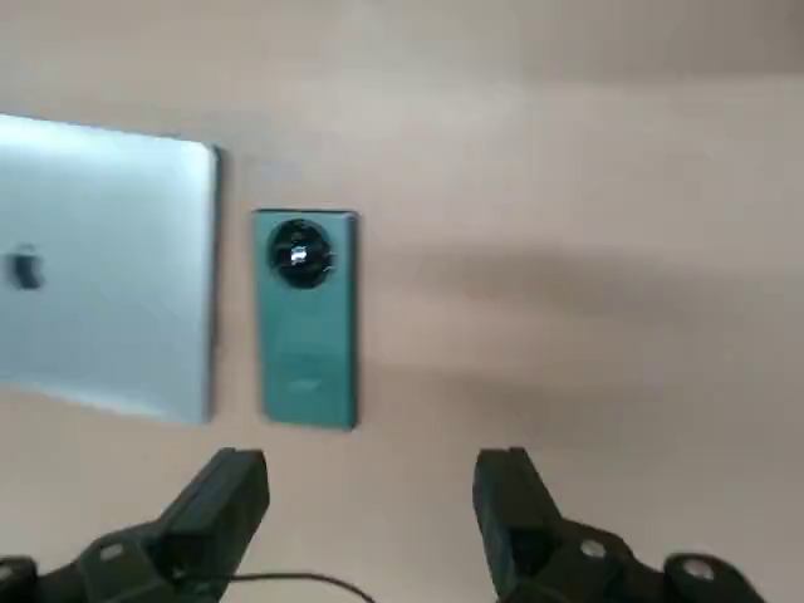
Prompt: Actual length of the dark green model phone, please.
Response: 15.2 cm

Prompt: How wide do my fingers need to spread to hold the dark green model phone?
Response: 7.2 cm

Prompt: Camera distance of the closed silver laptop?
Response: 36.1 cm

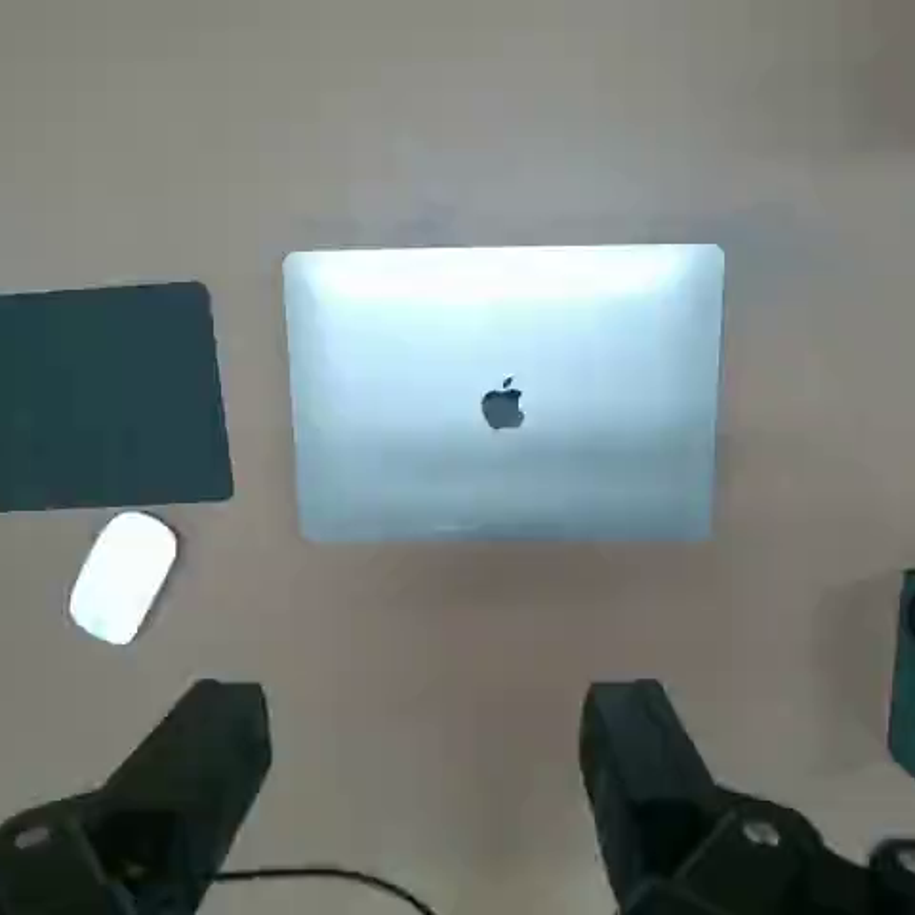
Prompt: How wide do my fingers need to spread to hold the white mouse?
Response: 6.0 cm

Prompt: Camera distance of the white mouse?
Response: 56.2 cm

